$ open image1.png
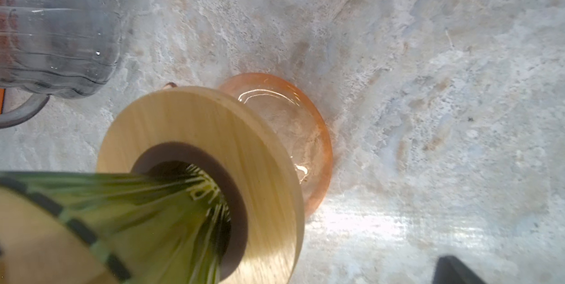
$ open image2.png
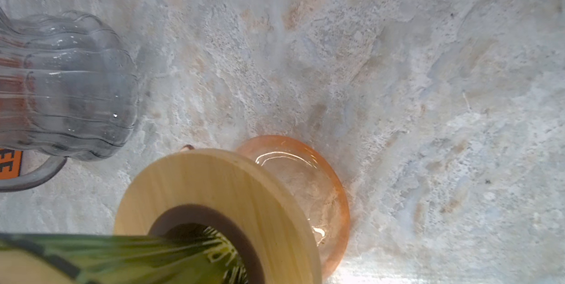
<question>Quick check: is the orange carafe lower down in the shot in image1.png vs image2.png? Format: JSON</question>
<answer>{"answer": "no"}</answer>
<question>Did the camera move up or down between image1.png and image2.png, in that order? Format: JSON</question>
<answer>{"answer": "up"}</answer>
